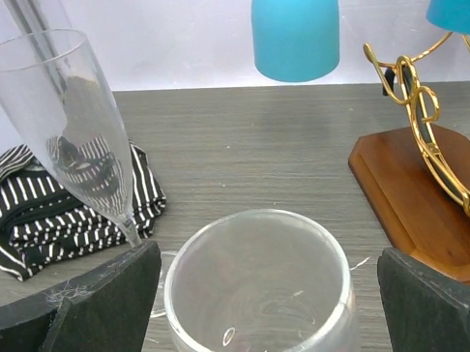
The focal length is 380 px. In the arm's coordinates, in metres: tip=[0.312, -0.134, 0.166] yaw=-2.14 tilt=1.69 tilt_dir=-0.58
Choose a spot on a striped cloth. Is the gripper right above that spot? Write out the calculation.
Striped cloth: pixel (27, 223)
Spot straight below the gripper: (268, 254)
Error right in the image ≈ -0.258 m
Error up in the image ≈ 0.170 m
Image right, in the arm's axes = (cos(yaw), sin(yaw)) = (cos(-2.14), sin(-2.14)) = (-0.539, -0.842)
Image up, in the arm's axes = (-sin(yaw), cos(yaw)) = (0.842, -0.539)
Move = error right × image right + error up × image up = -0.258 × (-0.539, -0.842) + 0.170 × (0.842, -0.539) = (0.282, 0.126) m
Target = tip + move = (0.312, -0.134) + (0.282, 0.126) = (0.594, -0.008) m
Length of the move = √(0.282² + 0.126²) = 0.309 m
Lined up (within 0.02 m)? 0.309 ≥ 0.02, so no
